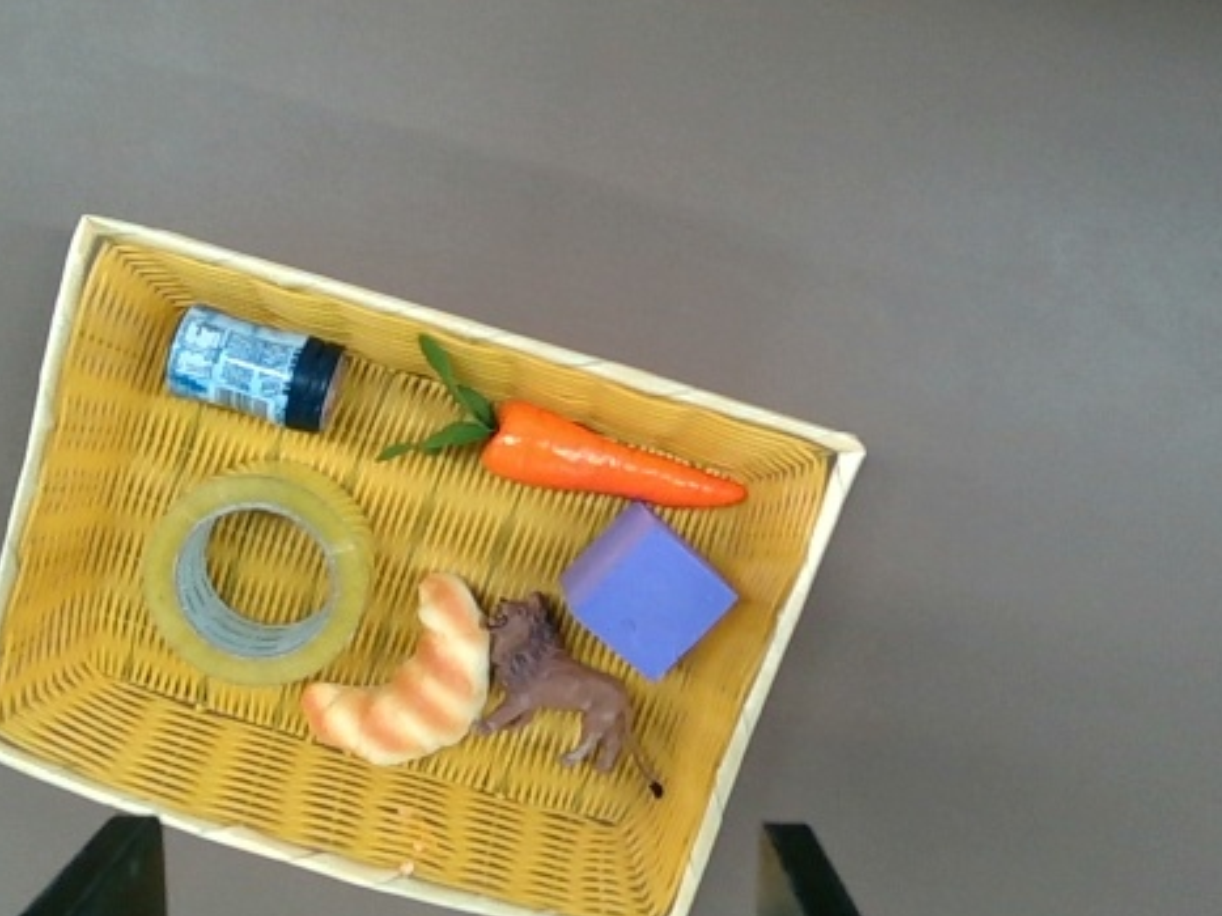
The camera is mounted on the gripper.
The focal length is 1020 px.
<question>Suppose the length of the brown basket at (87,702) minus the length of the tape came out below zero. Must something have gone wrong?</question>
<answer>Yes.</answer>
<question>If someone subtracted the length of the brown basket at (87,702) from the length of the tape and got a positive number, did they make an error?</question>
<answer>Yes.</answer>
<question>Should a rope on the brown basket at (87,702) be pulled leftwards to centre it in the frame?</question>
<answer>No.</answer>
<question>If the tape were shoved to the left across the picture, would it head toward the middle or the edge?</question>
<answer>The edge.</answer>
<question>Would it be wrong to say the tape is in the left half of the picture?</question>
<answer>No.</answer>
